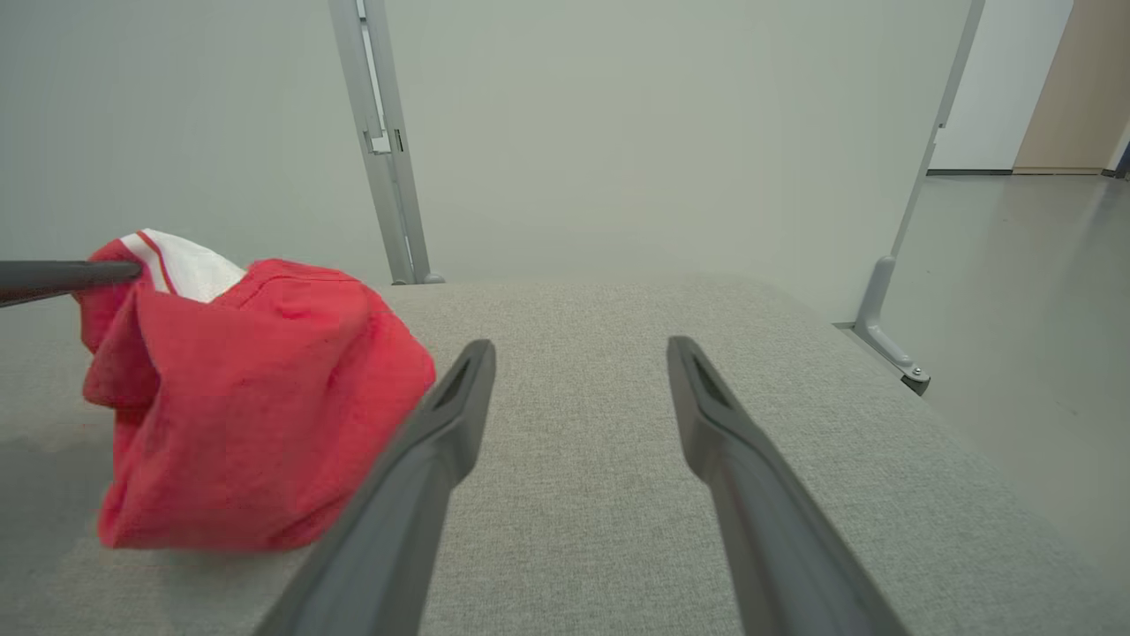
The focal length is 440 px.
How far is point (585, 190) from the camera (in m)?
0.797
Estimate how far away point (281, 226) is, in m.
0.766
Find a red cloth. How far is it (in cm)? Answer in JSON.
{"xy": [260, 382], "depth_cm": 19.0}
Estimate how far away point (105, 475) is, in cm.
24.9
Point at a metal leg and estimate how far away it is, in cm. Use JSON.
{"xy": [885, 268], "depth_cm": 91.2}
